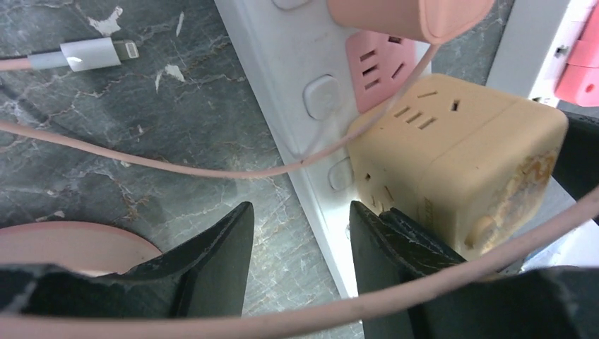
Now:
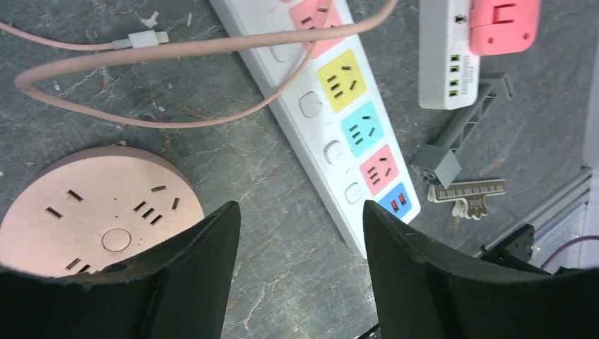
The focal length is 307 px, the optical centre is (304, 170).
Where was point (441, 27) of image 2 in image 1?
[533, 60]
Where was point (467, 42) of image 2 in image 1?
[554, 84]
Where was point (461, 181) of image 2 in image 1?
hidden
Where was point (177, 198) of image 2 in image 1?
hidden
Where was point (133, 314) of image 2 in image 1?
on the gripper
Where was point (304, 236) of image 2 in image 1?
[302, 291]
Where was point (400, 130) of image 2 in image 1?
hidden
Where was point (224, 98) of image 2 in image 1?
[224, 145]
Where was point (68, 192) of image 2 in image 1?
out of view
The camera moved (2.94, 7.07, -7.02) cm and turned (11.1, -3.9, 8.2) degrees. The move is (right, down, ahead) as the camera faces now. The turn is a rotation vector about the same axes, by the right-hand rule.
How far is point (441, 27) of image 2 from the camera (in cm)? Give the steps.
Match in image 1: (533, 60)
Lens distortion: small
With the camera's turn undone = (533, 60) rotated by (-11.1, 3.9, -8.2) degrees = (538, 87)
Disparity in x = 538 − 441 = 97 px
Pixels from centre = 538 − 304 = 234 px
Depth = (focal length × move right − pixels from centre × move ahead) ÷ disparity = (307 × 2.94 − 234 × (-7.02)) ÷ 97 = (902.58 − (-1642.68)) ÷ 97 = 2545.26 ÷ 97 = 26.2 cm
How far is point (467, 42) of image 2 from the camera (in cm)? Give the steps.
Match in image 1: (554, 84)
Lens distortion: small
With the camera's turn undone = (554, 84) rotated by (-11.1, 3.9, -8.2) degrees = (567, 106)
Disparity in x = 567 − 467 = 100 px
Pixels from centre = 567 − 304 = 263 px
Depth = (focal length × move right − pixels from centre × move ahead) ÷ disparity = (307 × 2.94 − 263 × (-7.02)) ÷ 100 = (902.58 − (-1846.26)) ÷ 100 = 2748.84 ÷ 100 = 27.5 cm
